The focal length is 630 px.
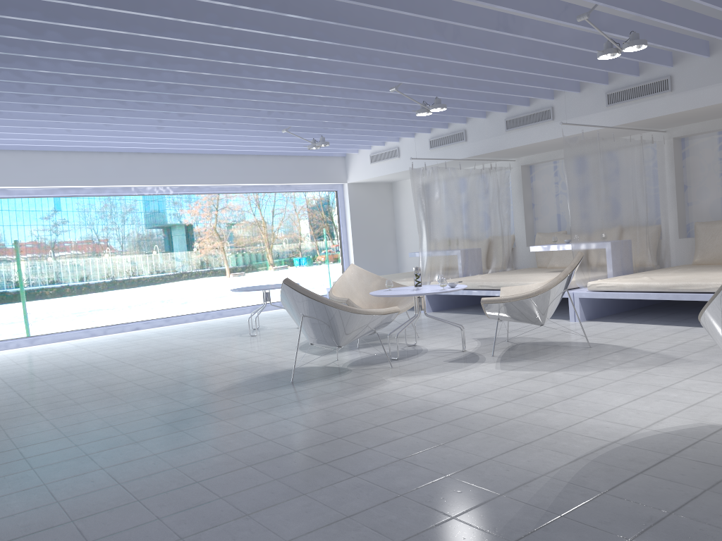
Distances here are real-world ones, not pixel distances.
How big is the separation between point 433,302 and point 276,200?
4.99 metres

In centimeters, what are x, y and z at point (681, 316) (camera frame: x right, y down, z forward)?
(309, 45, 603)

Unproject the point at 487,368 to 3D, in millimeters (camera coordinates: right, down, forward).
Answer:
(904, 697, 4465)

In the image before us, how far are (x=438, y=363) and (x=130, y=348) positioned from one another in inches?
152

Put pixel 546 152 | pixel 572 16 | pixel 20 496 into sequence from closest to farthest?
pixel 20 496 < pixel 572 16 < pixel 546 152

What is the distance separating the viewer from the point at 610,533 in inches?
76.9

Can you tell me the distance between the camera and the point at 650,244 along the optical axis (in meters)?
7.14

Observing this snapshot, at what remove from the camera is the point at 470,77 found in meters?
6.00

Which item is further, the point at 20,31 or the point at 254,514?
the point at 20,31

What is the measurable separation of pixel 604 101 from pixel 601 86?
0.59 feet

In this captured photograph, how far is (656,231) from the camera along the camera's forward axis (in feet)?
23.7

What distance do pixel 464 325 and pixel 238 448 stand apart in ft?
12.9

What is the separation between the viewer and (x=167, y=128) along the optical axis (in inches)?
292

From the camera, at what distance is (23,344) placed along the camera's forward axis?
787cm

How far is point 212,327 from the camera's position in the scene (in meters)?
8.35

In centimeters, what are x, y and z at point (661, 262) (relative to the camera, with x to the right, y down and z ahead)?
(353, -10, 734)

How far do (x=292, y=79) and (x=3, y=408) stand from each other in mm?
3519

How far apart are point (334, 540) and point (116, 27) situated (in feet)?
11.4

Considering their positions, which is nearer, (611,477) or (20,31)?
(611,477)

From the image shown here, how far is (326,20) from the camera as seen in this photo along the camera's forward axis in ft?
13.6

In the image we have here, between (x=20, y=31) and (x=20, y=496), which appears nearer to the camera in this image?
(x=20, y=496)

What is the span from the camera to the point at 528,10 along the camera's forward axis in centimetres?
433

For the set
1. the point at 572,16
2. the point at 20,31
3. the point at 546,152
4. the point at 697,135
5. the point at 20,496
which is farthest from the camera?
the point at 546,152
